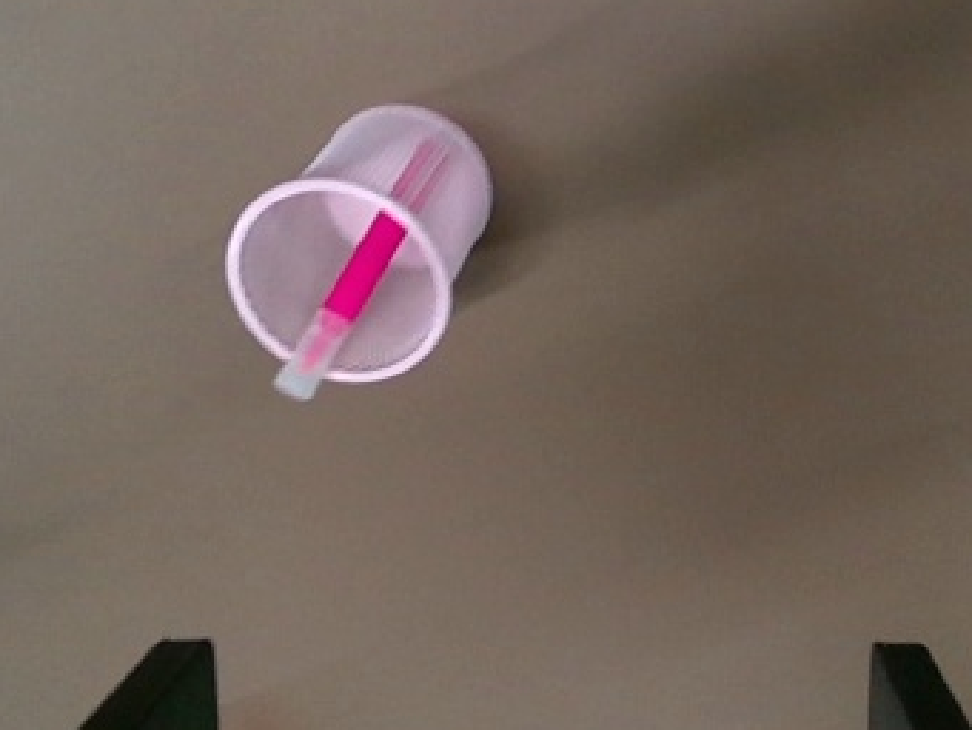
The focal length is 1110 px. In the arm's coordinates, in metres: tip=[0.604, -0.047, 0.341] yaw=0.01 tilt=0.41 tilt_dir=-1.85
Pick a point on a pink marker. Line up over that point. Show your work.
Pink marker: at (360, 275)
Spot straight below the gripper: (692, 19)
Gap right in the picture ≈ -0.129 m
Gap up in the picture ≈ -0.086 m
Picture right, in the arm's axes = (cos(yaw), sin(yaw)) = (cos(0.01), sin(0.01)) = (1.000, 0.010)
Picture up, in the arm's axes = (-sin(yaw), cos(yaw)) = (-0.010, 1.000)
Move = gap right × picture right + gap up × picture up = -0.129 × (1.000, 0.010) + (-0.086) × (-0.010, 1.000) = (-0.128, -0.087) m
Goal = tip + move = (0.604, -0.047) + (-0.128, -0.087) = (0.476, -0.134) m
Distance to move = √((-0.128)² + (-0.087)²) = 0.155 m
Lined up to begin with (within 0.02 m)? 0.155 ≥ 0.02, so no
